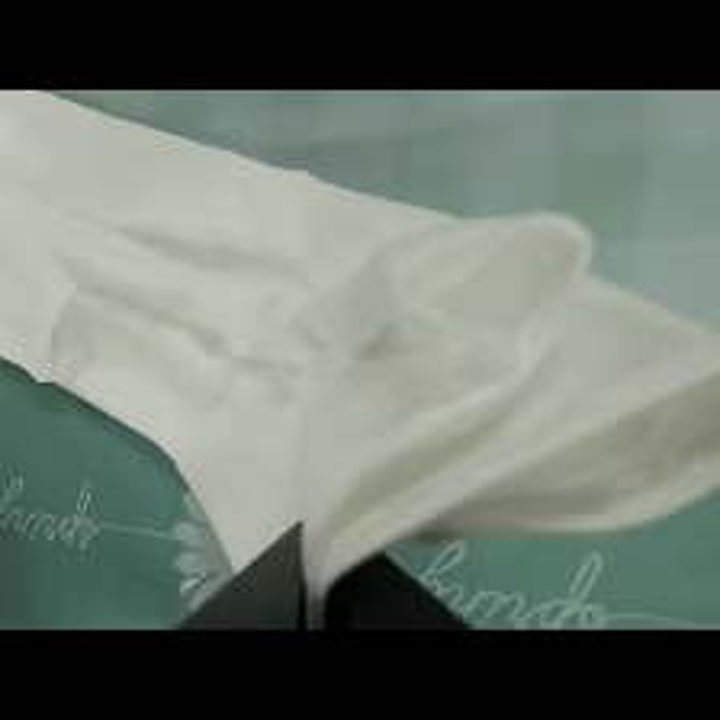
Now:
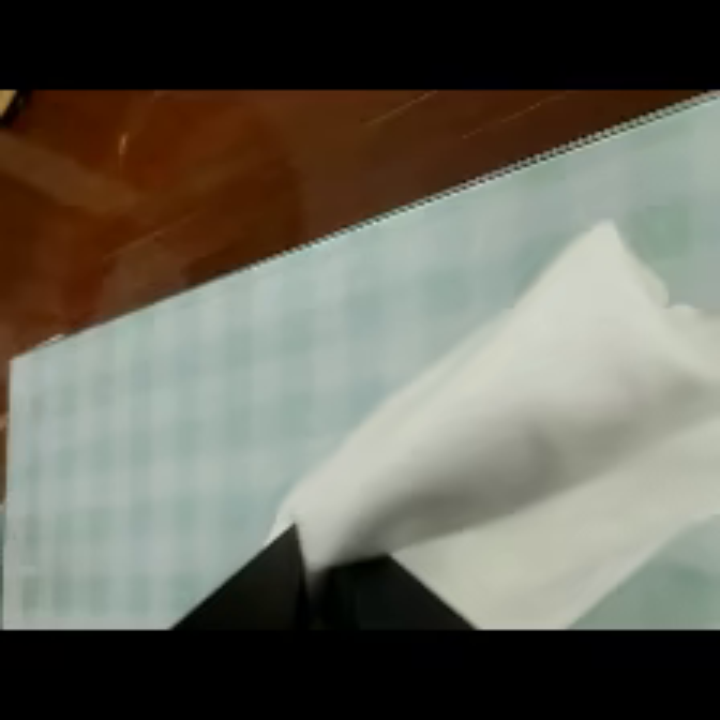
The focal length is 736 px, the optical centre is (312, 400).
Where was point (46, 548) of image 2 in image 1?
out of view
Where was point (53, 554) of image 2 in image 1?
out of view
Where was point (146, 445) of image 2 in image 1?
out of view
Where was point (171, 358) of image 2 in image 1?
out of view
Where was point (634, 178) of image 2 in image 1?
out of view
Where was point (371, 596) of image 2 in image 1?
on the gripper
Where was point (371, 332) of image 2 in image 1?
out of view
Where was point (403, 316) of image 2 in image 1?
out of view
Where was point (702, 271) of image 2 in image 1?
out of view
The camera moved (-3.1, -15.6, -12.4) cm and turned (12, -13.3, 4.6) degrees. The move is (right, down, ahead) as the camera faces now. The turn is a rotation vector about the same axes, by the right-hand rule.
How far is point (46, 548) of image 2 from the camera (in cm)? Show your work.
Same point in image 1: out of view, so can't triangulate
Estimated depth ~ 93.8 cm
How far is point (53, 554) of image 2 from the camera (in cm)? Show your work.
Same point in image 1: out of view, so can't triangulate
Estimated depth ~ 92.5 cm
